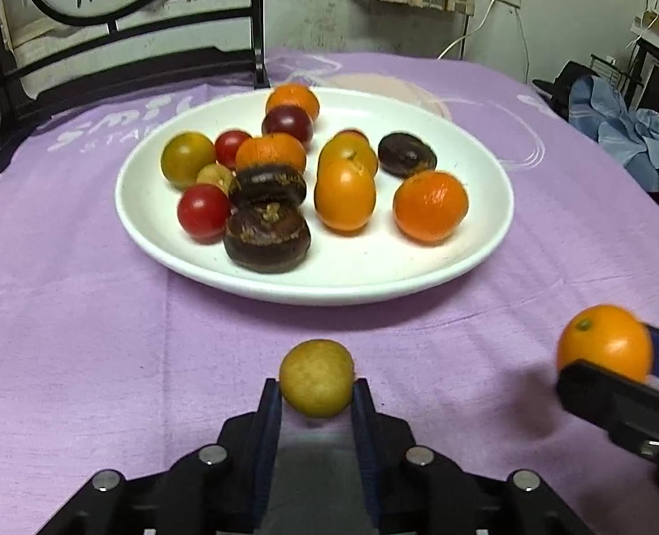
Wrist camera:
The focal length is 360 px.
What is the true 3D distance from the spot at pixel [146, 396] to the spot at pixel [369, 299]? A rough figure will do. About 103 mm, straight-line.
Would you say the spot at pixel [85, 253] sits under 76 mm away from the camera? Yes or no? No
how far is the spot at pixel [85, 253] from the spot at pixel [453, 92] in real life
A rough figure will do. Straight line: 421 mm.
